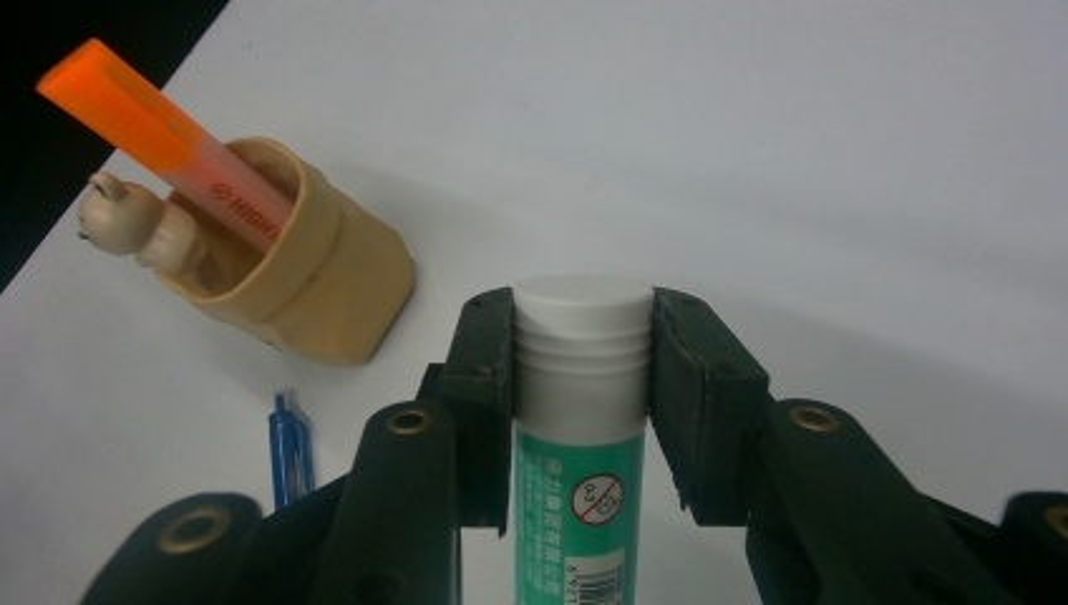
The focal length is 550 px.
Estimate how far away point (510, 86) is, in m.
0.280
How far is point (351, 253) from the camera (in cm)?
20.8
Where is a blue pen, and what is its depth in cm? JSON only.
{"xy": [290, 434], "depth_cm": 23.5}
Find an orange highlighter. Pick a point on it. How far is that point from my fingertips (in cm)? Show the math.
Where the fingertips would meet: at (575, 333), depth: about 11.2 cm
Orange highlighter: at (91, 84), depth: about 16.9 cm
Forward = object depth - fingertip depth = 16.9 - 11.2 = 5.7 cm
Right of the fingertips: about -14.6 cm
Down from the fingertips: about -7.4 cm
Distance = sqrt(forward^2 + right^2 + down^2) = sqrt(5.7^2 + (-14.6)^2 + (-7.4)^2) = 17.3 cm
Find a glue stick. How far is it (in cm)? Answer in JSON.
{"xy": [583, 336], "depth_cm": 7.8}
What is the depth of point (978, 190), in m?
0.178
